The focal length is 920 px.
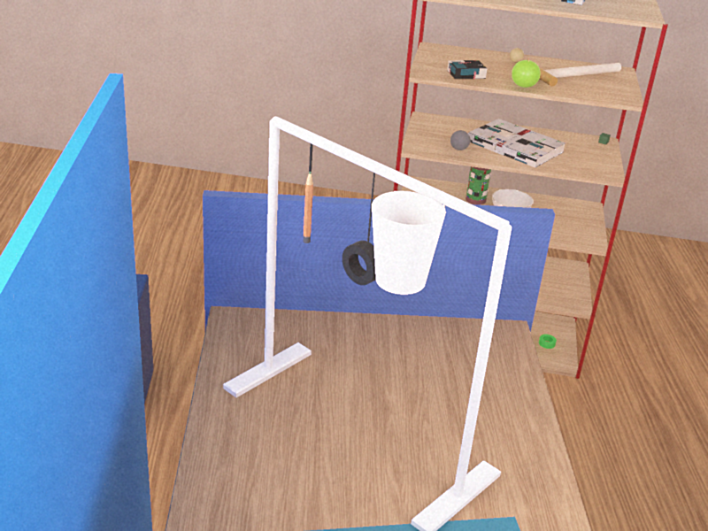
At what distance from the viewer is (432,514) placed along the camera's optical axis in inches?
47.74

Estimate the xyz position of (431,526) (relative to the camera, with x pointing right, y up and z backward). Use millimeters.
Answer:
(100, -338, -1196)

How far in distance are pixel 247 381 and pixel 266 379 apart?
3.5cm

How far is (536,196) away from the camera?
289.2cm

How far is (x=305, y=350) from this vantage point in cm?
149.7

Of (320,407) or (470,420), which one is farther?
(320,407)

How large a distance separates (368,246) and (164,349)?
70.01 inches

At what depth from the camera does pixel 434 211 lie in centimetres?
109.8

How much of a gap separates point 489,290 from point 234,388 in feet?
1.636

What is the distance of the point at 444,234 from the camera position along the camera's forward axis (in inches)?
60.59

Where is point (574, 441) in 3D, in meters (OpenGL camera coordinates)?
(0.624, -0.496, -2.607)

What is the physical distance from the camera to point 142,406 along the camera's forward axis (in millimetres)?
1721

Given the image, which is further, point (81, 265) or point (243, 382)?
point (243, 382)

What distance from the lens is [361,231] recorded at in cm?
153.3

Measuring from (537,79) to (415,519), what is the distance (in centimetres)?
153.3

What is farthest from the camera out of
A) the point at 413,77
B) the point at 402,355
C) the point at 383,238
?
the point at 413,77

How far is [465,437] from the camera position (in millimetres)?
1189
